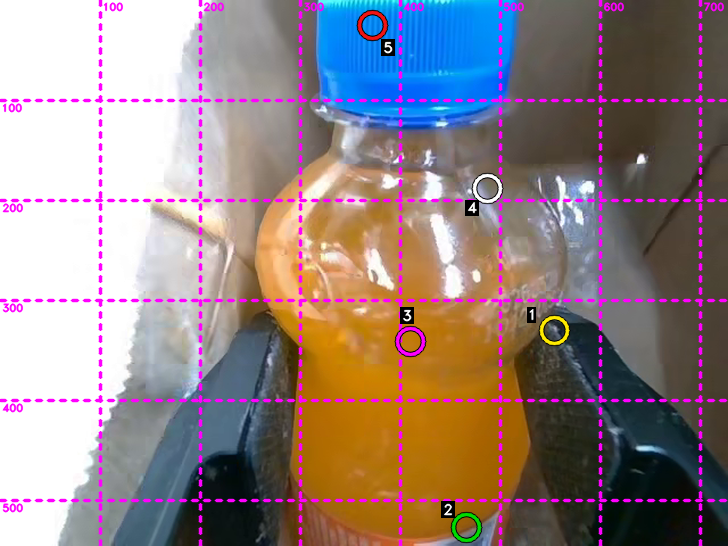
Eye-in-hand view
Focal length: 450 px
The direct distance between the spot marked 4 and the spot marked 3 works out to 1 in.
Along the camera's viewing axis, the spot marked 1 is 3 in out.
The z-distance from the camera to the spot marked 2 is 4 in.
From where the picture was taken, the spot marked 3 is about 3 in away.
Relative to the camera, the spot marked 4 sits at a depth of 3 in.
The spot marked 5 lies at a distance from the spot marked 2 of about 4 in.
